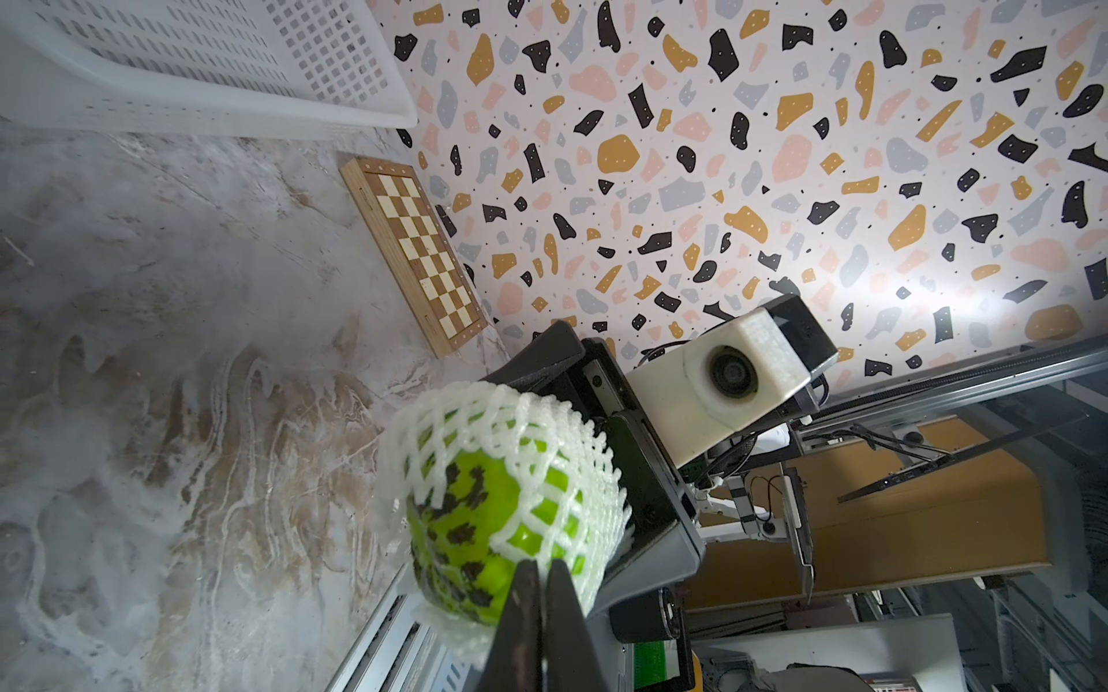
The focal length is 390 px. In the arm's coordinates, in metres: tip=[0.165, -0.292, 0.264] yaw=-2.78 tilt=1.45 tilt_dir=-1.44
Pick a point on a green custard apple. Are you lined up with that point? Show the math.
Green custard apple: at (474, 534)
Going straight down, the gripper lands at: (471, 598)
Offset right in the picture ~ -0.010 m
Offset up in the picture ~ 0.011 m
Picture right, in the arm's axes = (cos(yaw), sin(yaw)) = (cos(-2.78), sin(-2.78)) = (-0.935, -0.354)
Picture up, in the arm's axes = (-sin(yaw), cos(yaw)) = (0.354, -0.935)
Move = offset right * picture right + offset up * picture up = -0.010 * (-0.935, -0.354) + 0.011 * (0.354, -0.935) = (0.013, -0.007) m
Goal = tip + move = (0.165, -0.292) + (0.013, -0.007) = (0.178, -0.299) m
Length of the move = sqrt(0.013**2 + (-0.007)**2) = 0.015 m
Lined up (within 0.02 m)? 0.015 < 0.02, so yes
